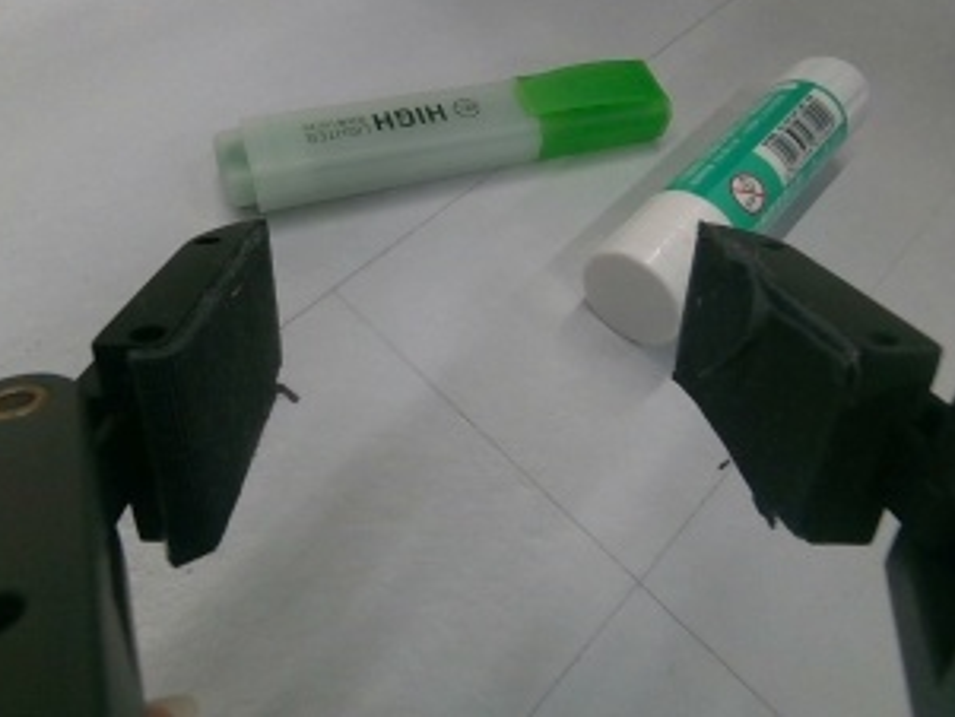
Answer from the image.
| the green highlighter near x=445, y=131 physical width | 0.022 m |
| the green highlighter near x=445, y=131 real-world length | 0.120 m |
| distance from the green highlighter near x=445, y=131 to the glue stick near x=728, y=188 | 0.069 m |
